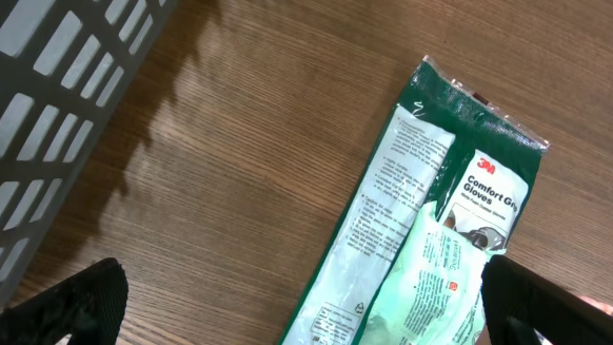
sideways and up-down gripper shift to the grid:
left: 9 centimetres and up: 6 centimetres
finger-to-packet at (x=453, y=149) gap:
21 centimetres
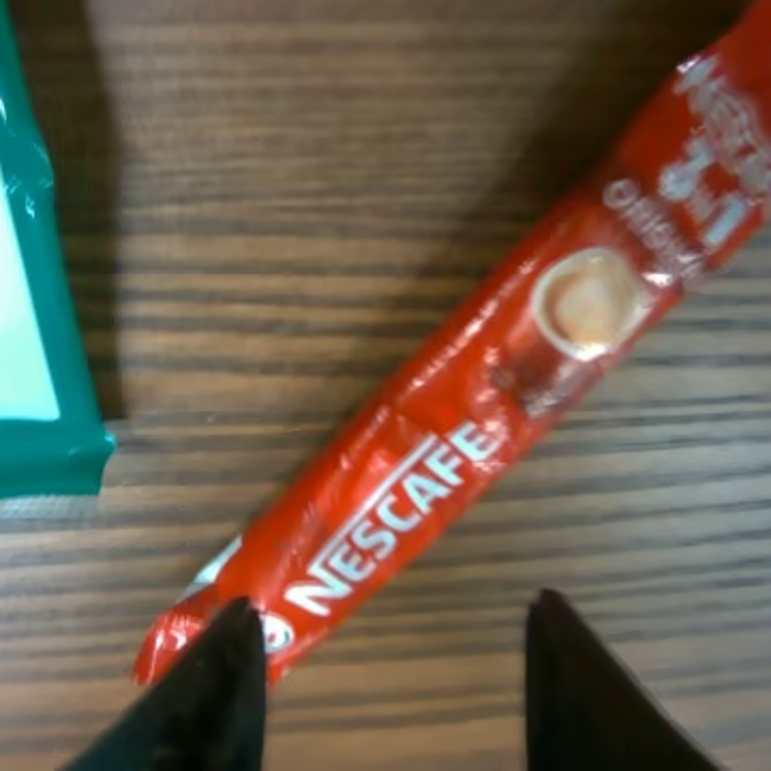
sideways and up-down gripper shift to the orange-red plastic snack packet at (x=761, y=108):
right: 5 centimetres and up: 6 centimetres
